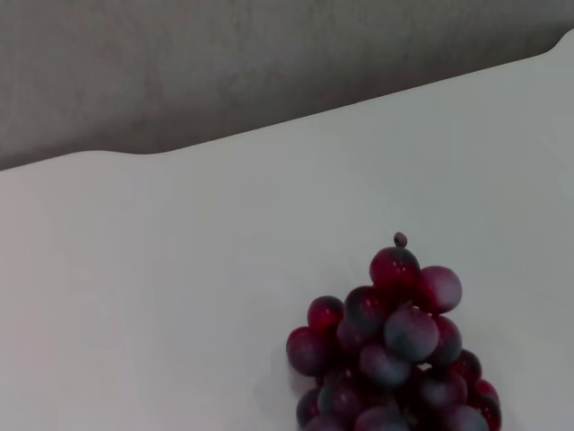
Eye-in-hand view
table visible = True
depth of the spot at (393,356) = 0.209 meters
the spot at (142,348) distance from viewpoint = 0.267 meters
